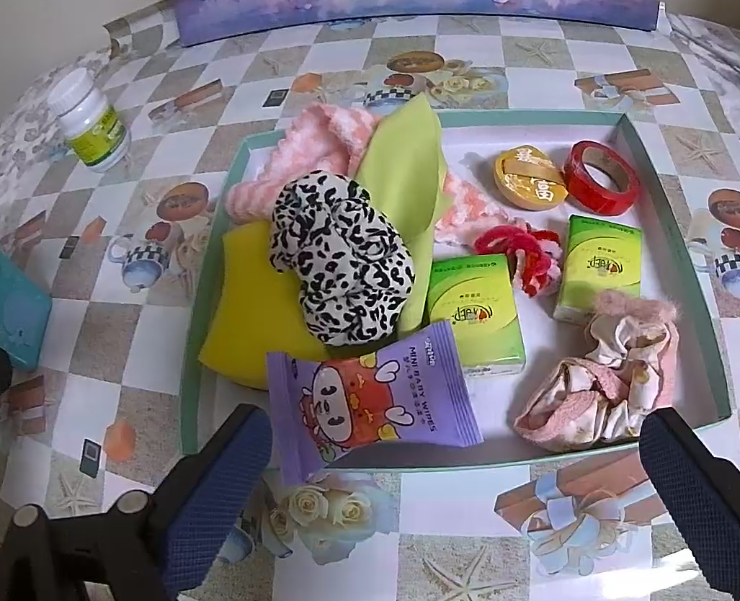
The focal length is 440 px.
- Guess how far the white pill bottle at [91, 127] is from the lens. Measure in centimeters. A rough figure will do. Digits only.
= 34
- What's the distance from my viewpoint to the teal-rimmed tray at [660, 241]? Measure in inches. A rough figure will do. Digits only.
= 9
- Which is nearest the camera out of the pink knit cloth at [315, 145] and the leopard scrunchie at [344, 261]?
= leopard scrunchie
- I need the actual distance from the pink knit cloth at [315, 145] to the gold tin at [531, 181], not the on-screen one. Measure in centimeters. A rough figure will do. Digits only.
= 14
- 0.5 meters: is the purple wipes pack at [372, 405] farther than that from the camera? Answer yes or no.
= no
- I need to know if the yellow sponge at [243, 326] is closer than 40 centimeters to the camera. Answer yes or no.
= yes
